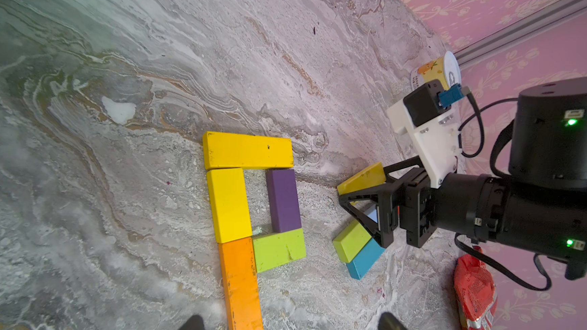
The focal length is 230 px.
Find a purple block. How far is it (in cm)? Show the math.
Position in the image: (282, 200)
Edge pixels: (269, 201), (297, 198)
Apparent size = √((297 - 269)² + (201 - 198)²) = 28 px
Actual size ≈ 3.1 cm
Depth = focal length × actual size / apparent size = 230 × 3.1 / 28 = 25.5 cm
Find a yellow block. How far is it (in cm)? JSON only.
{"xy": [362, 179], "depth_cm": 31.3}
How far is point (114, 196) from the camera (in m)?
0.167
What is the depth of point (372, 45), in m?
0.389
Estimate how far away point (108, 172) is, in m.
0.166
